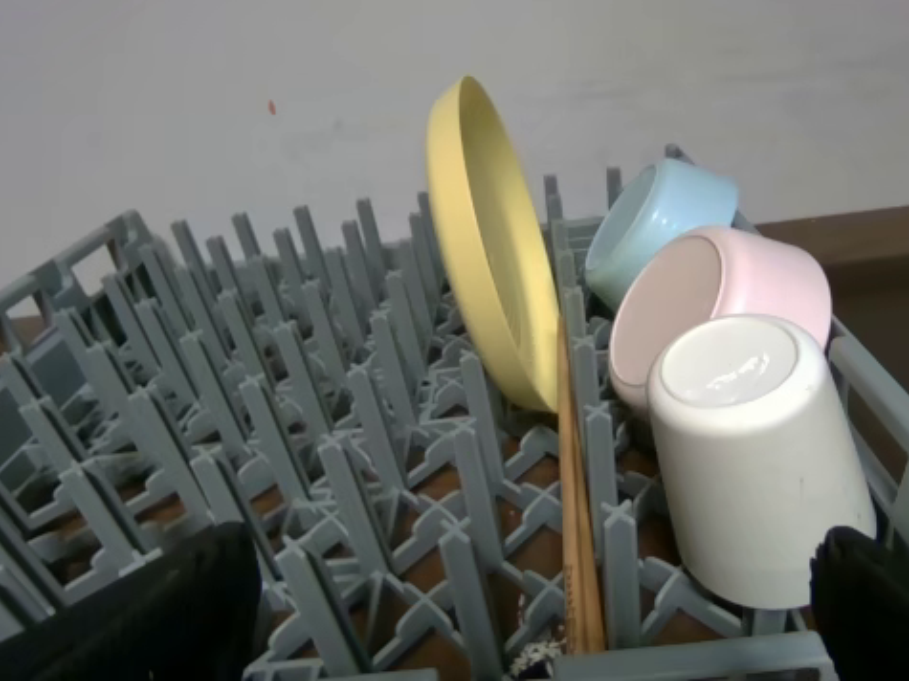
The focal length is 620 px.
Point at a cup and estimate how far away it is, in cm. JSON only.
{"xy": [754, 448], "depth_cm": 18.4}
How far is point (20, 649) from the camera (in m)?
0.058
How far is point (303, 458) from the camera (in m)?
0.362
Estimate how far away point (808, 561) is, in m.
0.206
